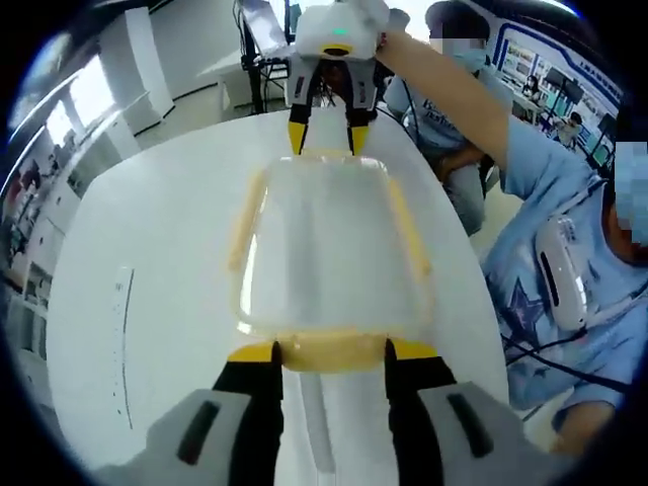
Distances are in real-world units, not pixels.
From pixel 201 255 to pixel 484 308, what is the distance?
1.338ft

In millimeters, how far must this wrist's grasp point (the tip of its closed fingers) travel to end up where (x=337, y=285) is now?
98

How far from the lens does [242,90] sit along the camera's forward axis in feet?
5.573

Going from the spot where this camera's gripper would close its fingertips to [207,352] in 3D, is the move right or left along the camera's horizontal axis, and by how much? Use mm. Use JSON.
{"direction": "left", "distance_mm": 146}

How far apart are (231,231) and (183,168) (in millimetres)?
256

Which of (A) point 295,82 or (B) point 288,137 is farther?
(B) point 288,137

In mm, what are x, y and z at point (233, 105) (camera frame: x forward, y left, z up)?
(2059, 1188, 1684)

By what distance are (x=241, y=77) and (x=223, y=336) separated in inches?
86.41

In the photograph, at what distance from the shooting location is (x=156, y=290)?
23.9 cm

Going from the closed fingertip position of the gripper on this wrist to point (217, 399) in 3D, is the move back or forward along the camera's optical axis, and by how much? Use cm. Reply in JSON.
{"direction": "back", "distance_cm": 7.4}

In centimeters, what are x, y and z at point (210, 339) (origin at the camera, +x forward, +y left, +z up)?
(21.2, 14.6, -12.0)

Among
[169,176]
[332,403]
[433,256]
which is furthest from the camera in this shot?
[169,176]

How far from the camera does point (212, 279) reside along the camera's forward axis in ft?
0.828

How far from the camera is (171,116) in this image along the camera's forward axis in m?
2.395

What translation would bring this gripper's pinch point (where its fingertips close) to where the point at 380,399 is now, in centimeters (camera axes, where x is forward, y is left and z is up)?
(5.6, -5.8, -12.1)

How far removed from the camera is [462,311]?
0.228 meters

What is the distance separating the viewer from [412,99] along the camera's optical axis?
26.49 inches

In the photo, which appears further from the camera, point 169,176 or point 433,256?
point 169,176

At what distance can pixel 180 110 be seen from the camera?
2.468 metres

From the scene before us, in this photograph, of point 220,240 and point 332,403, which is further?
point 220,240

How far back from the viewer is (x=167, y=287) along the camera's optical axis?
0.243m

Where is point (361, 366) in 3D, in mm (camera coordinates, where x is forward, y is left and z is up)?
(105, -19, -70)

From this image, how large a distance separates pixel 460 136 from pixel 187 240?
0.938m

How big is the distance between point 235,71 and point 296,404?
2.181 m

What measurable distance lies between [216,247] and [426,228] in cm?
30.9

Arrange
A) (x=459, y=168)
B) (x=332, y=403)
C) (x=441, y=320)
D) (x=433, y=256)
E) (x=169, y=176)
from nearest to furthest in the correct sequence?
(x=332, y=403), (x=441, y=320), (x=433, y=256), (x=169, y=176), (x=459, y=168)

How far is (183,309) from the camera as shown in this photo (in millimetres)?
229
